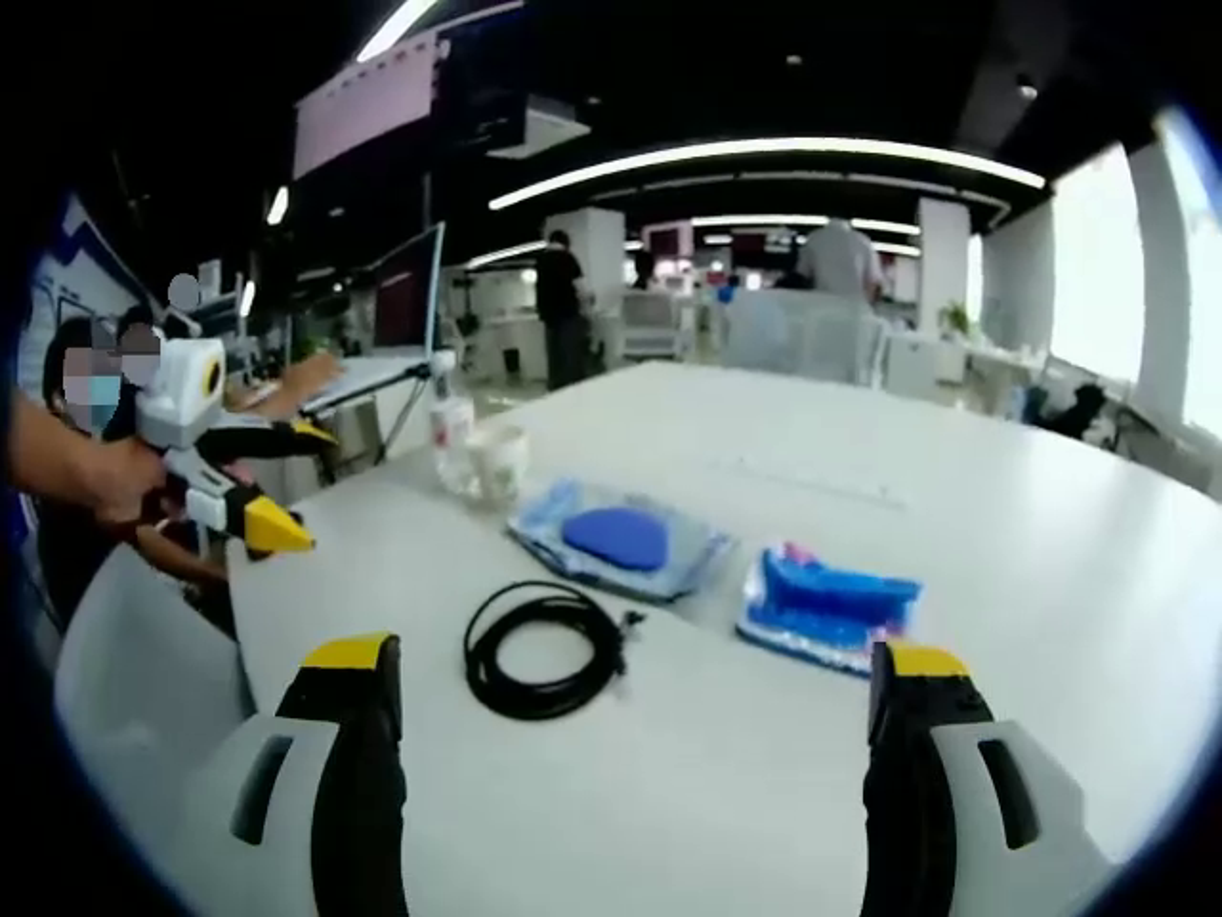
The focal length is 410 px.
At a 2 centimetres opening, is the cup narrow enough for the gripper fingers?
no
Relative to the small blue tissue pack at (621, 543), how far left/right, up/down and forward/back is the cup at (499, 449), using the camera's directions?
left: 13.0 centimetres / up: 8.7 centimetres / forward: 5.2 centimetres
